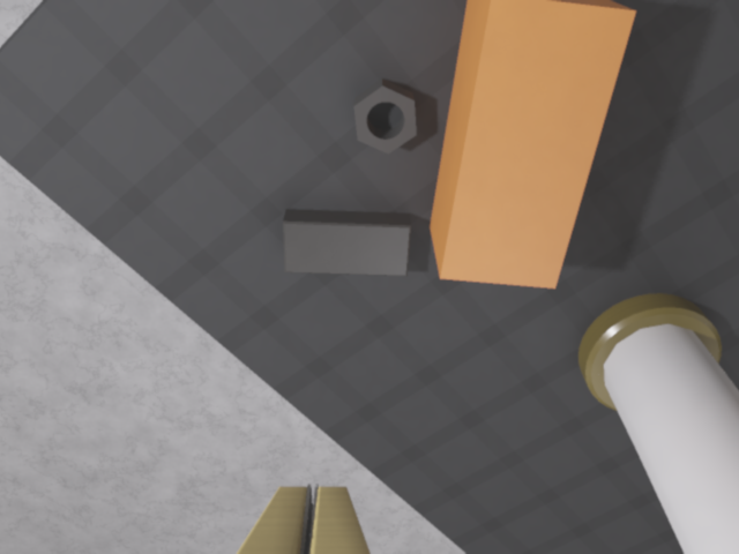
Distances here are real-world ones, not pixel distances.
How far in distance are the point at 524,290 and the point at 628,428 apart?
10.5 centimetres

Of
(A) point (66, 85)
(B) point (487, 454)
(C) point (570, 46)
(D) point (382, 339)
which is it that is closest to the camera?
(C) point (570, 46)

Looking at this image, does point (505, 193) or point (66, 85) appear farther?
point (66, 85)

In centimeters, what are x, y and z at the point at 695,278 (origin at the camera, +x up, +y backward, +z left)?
(-0.1, -40.9, -21.2)

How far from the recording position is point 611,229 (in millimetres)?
391

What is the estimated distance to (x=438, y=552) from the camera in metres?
1.629

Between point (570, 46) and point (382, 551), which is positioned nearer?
point (570, 46)

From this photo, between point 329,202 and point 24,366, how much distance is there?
118.1 centimetres

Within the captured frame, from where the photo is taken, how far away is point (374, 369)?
44.6cm

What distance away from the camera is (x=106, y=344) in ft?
4.231

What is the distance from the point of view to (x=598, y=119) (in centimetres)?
29.3

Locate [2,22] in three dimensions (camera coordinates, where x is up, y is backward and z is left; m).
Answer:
(0.389, -0.980, 0.560)

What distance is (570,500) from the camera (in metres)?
0.516

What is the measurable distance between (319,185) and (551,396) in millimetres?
231

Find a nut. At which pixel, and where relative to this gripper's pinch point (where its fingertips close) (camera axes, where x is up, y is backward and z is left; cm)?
[385,135], offset (11.6, -24.2, -1.8)

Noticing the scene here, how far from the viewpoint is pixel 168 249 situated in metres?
0.398

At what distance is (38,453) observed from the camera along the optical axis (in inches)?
56.77

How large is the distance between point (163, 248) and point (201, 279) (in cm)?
3.1

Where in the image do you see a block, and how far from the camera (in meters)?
[523,135], 0.297 meters
